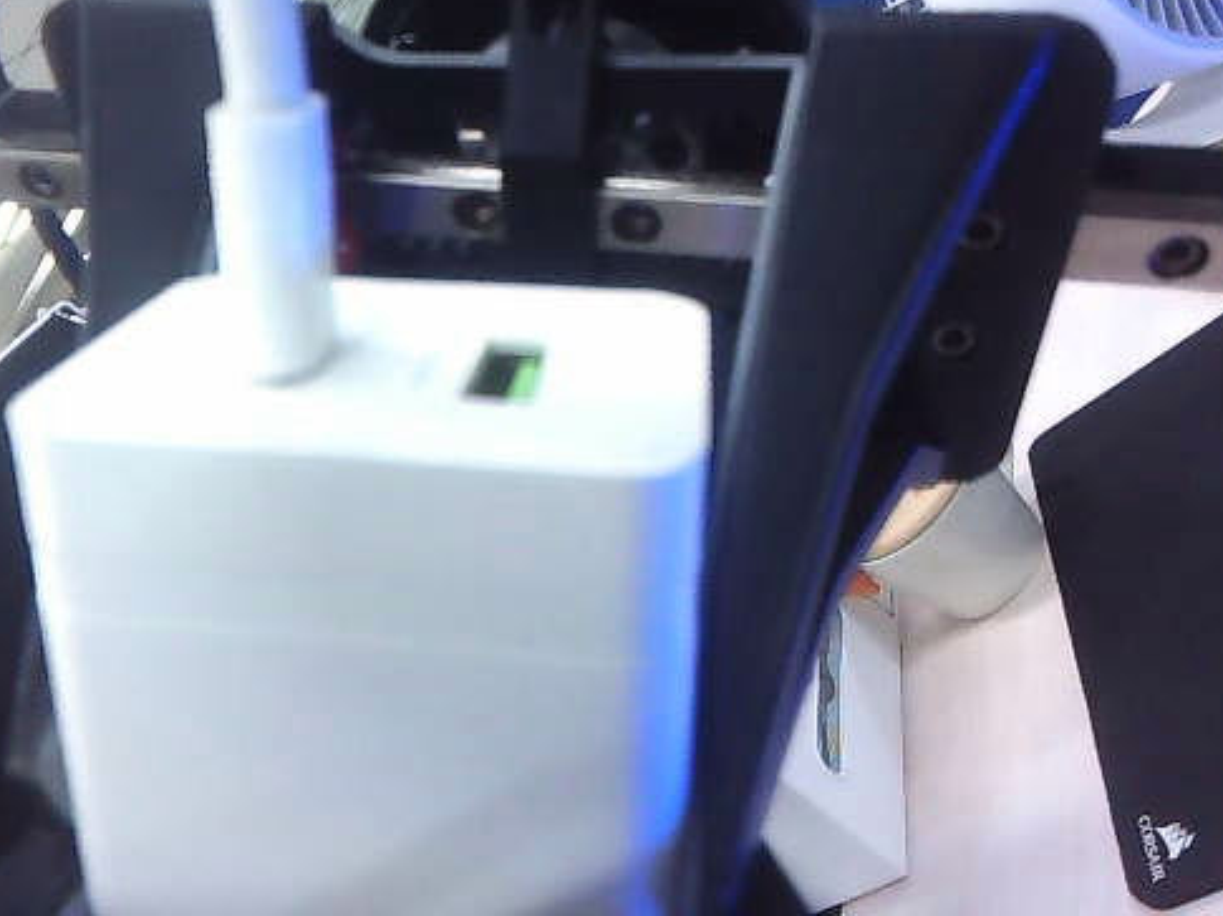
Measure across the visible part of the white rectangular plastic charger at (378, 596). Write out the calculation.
Actual size ~ 4.2 cm
Endpoints: (39, 596), (694, 596)
Size in the image = 694 - 39 = 655 px
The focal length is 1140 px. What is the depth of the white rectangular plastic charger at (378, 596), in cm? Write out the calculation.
Distance = focal length * actual size / size in the image = 1140 * 4.2 / 655 = 7.3 cm
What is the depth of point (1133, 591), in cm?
56.9
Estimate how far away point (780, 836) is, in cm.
57.6
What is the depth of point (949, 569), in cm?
63.6
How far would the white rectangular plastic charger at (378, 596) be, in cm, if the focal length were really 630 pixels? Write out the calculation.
Distance = focal length * actual size / size in the image = 630 * 4.2 / 655 = 4.0 cm
